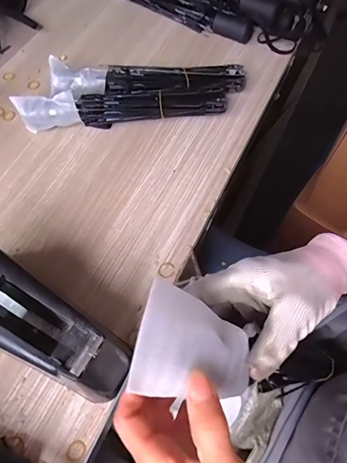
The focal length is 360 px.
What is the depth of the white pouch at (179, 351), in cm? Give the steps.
Edge pixels: (205, 304), (173, 412)
Actual span ~ 7.4 cm
Span in pixels = sqrt((205 - 173)**2 + (412 - 304)**2) = 113 px
Distance = focal length * actual span / span in pixels = 360 * 7.4 / 113 = 23.6 cm
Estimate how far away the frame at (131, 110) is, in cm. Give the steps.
Edge pixels: (19, 113), (227, 102)
Actual span ~ 28.6 cm
Span in pixels = sqrt((227 - 19)**2 + (113 - 102)**2) = 208 px
Distance = focal length * actual span / span in pixels = 360 * 28.6 / 208 = 49.5 cm
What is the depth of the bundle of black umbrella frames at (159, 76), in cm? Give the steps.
Edge pixels: (50, 76), (244, 85)
Actual span ~ 27.7 cm
Span in pixels = sqrt((244 - 50)**2 + (85 - 76)**2) = 194 px
Distance = focal length * actual span / span in pixels = 360 * 27.7 / 194 = 51.4 cm
